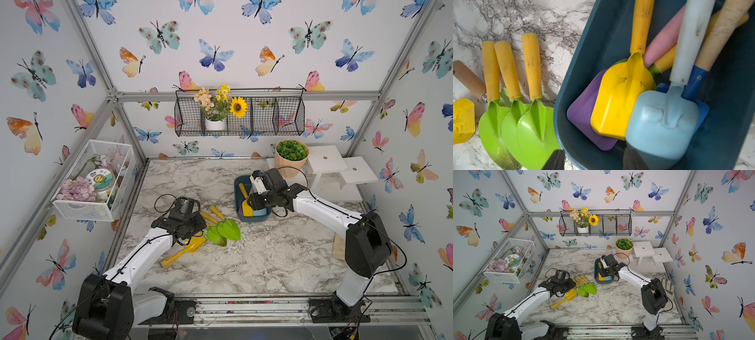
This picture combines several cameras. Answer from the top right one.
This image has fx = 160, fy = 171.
the flat purple blade at [583, 115] offset from the gripper tips along pointing direction (inches): 4
the scuffed wooden handle at [732, 11] fingertip range (inches): 7
gripper advance to level with the glossy yellow shovel at [622, 100] (inches): 4
required lateral move for the pink handle at [665, 39]: right
fingertip proximity the matte pale blue shovel at [662, 125] or the storage box at [740, 118]: matte pale blue shovel
